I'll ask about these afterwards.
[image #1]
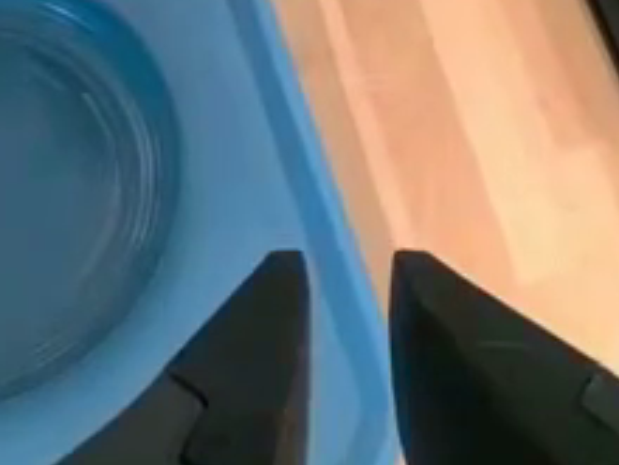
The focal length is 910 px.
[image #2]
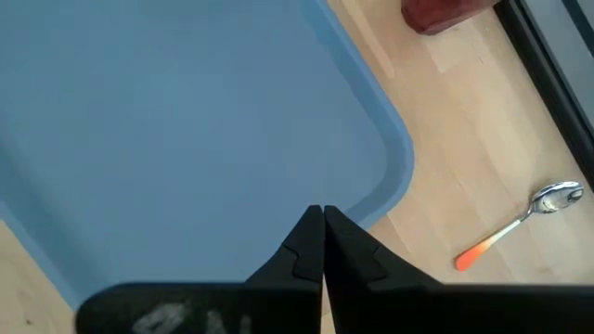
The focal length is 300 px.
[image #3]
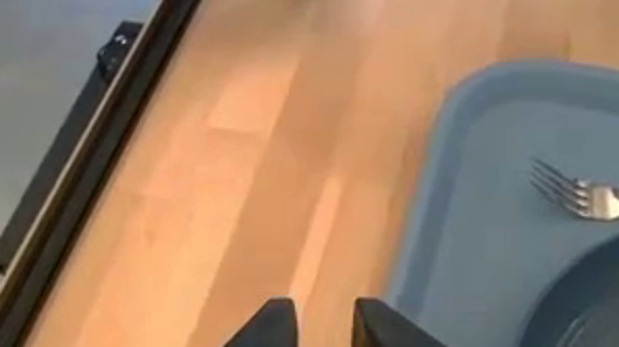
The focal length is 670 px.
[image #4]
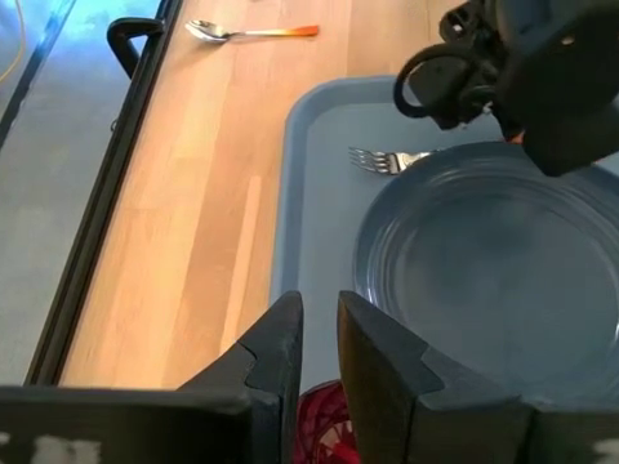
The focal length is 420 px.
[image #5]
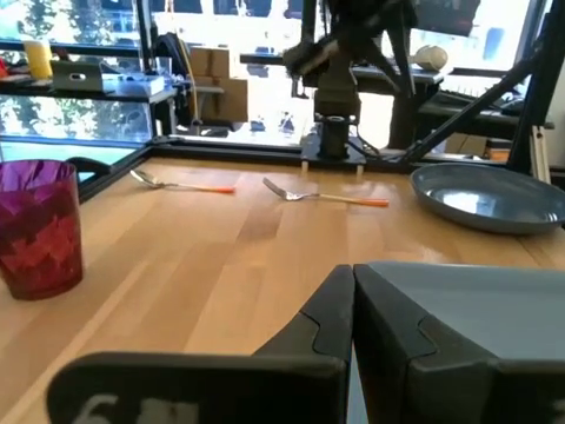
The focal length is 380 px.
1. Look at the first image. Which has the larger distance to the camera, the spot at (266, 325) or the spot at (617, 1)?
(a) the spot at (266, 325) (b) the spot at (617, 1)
b
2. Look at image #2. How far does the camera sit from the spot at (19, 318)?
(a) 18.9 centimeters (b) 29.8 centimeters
b
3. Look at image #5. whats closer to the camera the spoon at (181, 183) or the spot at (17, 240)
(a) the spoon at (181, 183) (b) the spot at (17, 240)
b
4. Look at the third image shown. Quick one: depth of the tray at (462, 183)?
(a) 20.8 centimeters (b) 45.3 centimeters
b
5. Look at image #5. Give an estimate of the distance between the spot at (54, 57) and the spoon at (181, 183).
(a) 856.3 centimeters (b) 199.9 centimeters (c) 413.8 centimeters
b
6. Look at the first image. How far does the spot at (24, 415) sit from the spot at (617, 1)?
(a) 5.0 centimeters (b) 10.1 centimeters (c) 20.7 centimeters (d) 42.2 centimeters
d
